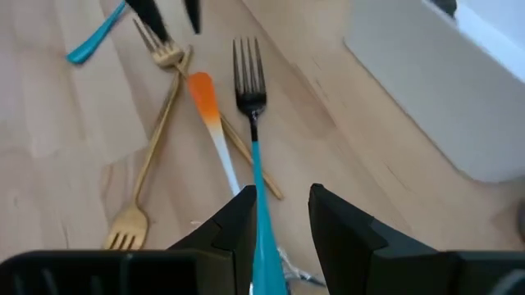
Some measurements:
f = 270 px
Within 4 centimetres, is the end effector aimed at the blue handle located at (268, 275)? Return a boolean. false
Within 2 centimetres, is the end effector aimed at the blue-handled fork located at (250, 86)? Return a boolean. false
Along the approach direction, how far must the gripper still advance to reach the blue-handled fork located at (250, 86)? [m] 0.140 metres
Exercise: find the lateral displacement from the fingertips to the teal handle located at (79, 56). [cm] left: 18.7 centimetres
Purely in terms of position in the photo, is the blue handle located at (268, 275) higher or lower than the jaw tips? lower
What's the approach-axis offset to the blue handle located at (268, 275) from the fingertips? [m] 0.030 metres
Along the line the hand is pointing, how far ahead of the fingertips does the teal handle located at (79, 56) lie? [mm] 175 millimetres
